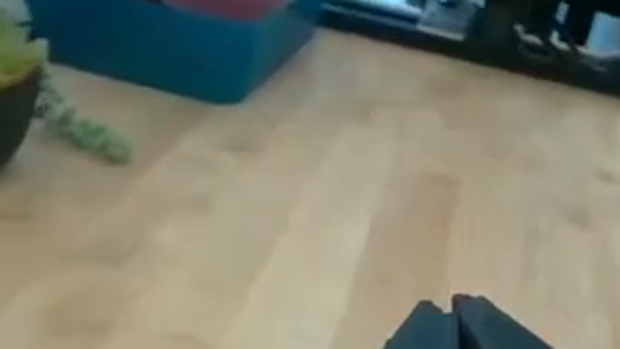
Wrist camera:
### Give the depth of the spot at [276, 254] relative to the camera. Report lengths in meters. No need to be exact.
It's 0.36 meters away.

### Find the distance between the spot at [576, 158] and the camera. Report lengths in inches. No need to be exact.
Close to 21 inches.

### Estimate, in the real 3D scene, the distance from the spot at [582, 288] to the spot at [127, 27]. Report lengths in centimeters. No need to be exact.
Somewhere around 36 centimeters.

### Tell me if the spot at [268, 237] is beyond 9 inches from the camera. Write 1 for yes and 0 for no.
1

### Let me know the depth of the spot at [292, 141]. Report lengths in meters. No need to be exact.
I'd say 0.48 meters.

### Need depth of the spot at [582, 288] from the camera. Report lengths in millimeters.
It's roughly 365 millimeters from the lens.

